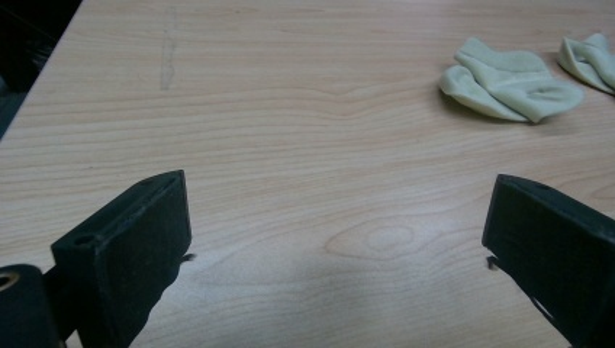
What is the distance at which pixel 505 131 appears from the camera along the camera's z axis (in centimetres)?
21.8

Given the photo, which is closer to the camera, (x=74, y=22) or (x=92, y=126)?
(x=92, y=126)

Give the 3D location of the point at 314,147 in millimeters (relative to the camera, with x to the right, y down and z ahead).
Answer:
(5, -16, 186)

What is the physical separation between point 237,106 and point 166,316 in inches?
5.25

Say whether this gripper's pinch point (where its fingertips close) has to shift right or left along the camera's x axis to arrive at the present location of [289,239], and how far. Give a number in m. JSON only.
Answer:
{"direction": "left", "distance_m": 0.018}

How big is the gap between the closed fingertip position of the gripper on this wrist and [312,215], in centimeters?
4.3

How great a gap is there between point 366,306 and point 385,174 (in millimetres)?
76

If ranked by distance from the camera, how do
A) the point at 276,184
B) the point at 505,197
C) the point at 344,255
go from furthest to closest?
the point at 276,184
the point at 344,255
the point at 505,197

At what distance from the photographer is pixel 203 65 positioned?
0.779 ft

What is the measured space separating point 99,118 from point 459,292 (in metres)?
0.21

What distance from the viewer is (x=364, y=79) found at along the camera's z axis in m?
0.25

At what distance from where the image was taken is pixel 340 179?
0.17 meters

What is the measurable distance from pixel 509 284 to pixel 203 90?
20.8 cm

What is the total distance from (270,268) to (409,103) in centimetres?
16.1

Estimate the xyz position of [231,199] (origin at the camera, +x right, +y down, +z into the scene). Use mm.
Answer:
(-37, 13, 155)

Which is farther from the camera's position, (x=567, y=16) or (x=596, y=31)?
(x=567, y=16)

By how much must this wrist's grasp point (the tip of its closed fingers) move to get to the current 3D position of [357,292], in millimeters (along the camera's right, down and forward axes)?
(10, 42, 16)

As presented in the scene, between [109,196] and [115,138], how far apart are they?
4.3 centimetres

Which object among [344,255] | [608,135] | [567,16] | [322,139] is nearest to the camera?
[344,255]

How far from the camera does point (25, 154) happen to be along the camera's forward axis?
0.16m

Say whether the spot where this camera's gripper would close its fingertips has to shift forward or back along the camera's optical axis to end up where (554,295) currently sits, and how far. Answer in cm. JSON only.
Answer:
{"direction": "back", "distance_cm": 4.2}

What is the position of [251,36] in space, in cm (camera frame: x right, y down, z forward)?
(-4.8, -12.1, 27.8)

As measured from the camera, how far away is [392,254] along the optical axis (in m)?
0.14

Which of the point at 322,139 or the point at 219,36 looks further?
the point at 219,36

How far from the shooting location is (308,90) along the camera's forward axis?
0.23 m

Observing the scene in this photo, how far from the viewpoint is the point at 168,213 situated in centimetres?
8.0

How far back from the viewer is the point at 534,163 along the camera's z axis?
0.645 feet
